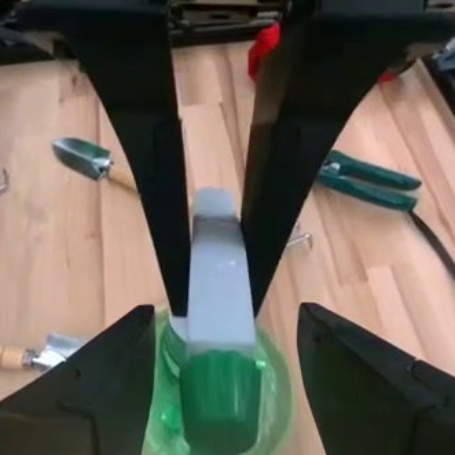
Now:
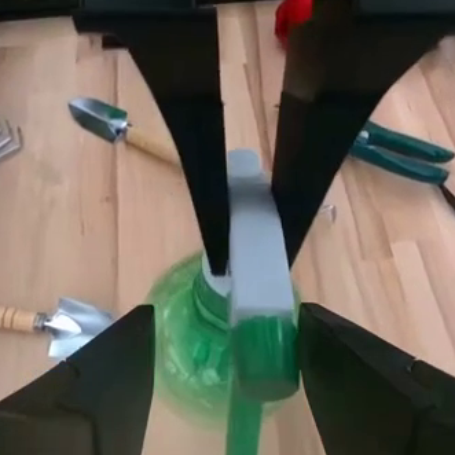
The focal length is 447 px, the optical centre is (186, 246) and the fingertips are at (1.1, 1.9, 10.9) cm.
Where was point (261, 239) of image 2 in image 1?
[225, 271]
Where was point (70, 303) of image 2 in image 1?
[58, 338]
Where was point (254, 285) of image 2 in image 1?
[210, 317]
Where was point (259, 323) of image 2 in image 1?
[212, 359]
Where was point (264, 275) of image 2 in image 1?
[221, 307]
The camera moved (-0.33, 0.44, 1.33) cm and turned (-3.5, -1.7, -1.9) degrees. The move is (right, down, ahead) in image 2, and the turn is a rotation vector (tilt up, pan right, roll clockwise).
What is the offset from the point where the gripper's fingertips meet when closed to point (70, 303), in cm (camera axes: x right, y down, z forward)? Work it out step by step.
Match in image 1: (58, 338)
Lens distortion: small
Corrected for the turn = (58, 338) rotated by (3.5, 1.7, 1.9) degrees = (71, 305)
Parallax in y = 305 - 303 = 2 px, too small to triangulate
Depth by eye ~ 34.5 cm
Right of the camera = (x - centre x) * depth / focal length = (70 - 186) * 34.5 / 447 = -9.0 cm
Down from the camera = (y - centre y) * depth / focal length = (303 - 246) * 34.5 / 447 = 4.4 cm
From the fingertips = (right, down, depth) - fingertips = (-9.0, 4.4, 34.5) - (1.1, 1.9, 10.9) = (-10.1, 2.5, 23.6) cm
Would closing now pinch that exact spot? no
